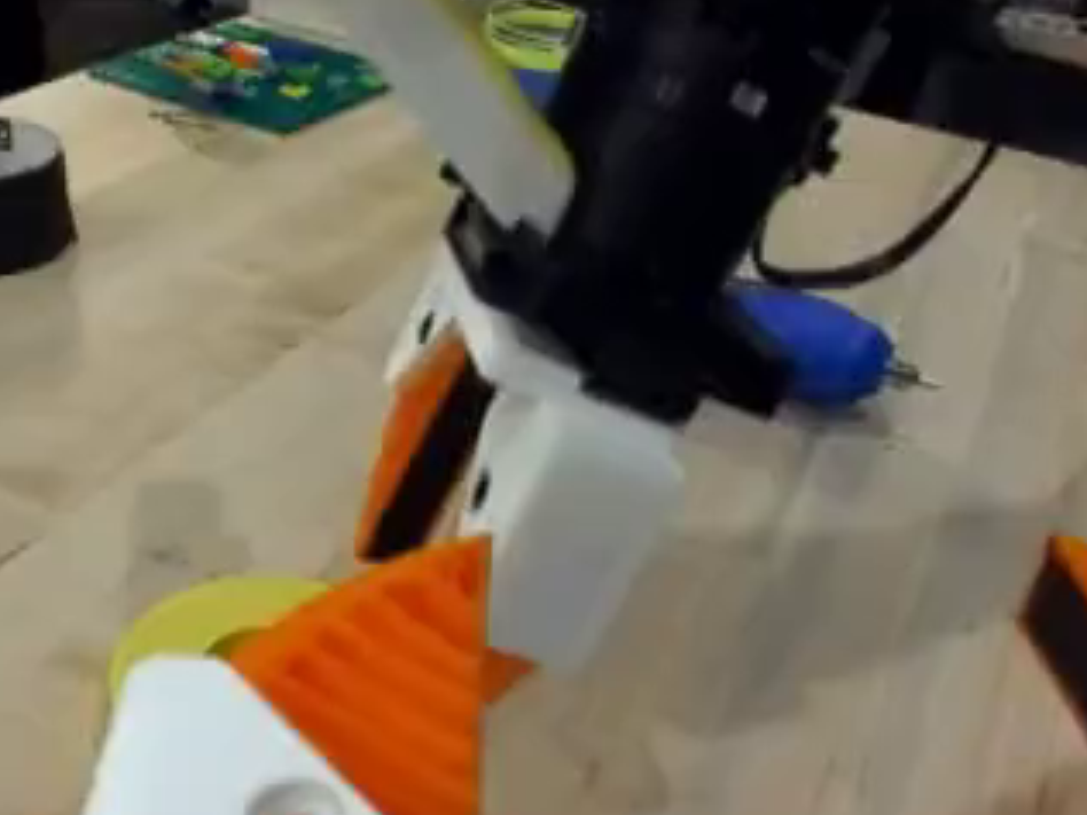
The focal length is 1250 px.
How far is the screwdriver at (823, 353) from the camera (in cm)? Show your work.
Real size ≈ 4.4 cm
Opposite edges: (796, 400), (849, 312)
Size in pixels = √((849 − 796)² + (400 − 312)²) = 103 px
Depth = focal length × real size ÷ size in pixels = 1250 × 4.4 ÷ 103 = 53.4 cm
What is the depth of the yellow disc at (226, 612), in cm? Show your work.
Real size ≈ 6.7 cm
Opposite edges: (111, 659), (309, 580)
Size in pixels = √((309 − 111)² + (659 − 580)²) = 213 px
Depth = focal length × real size ÷ size in pixels = 1250 × 6.7 ÷ 213 = 39.3 cm
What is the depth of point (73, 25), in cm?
240.6
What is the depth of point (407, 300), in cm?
61.0
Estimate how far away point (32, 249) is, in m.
0.594
